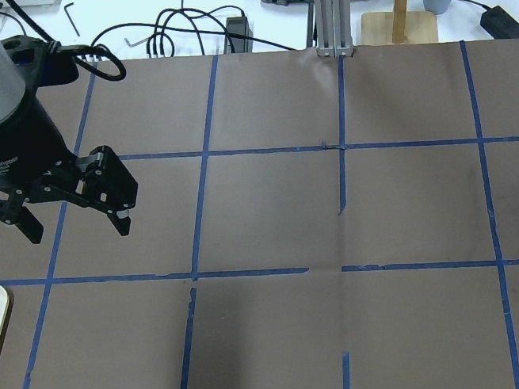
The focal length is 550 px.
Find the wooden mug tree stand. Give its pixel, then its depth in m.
(400, 25), 1.142 m
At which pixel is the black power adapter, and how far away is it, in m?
(500, 24), 1.157 m
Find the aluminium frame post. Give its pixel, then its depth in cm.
(332, 11), 97.2 cm
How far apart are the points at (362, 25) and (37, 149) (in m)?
0.934
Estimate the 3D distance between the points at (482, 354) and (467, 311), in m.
0.069
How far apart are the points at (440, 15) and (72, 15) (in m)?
0.837
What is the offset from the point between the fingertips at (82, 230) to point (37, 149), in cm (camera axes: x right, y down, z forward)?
2.3, -5.4, -12.9
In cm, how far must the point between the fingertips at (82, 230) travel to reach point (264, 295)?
34.5
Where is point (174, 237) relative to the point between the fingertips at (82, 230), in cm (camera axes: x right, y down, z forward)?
-0.5, -1.9, 35.3
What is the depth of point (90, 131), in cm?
103.3
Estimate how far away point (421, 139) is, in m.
0.983
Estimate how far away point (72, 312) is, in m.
0.877
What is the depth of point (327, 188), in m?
0.950
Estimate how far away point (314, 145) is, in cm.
98.6
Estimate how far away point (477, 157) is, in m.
0.954
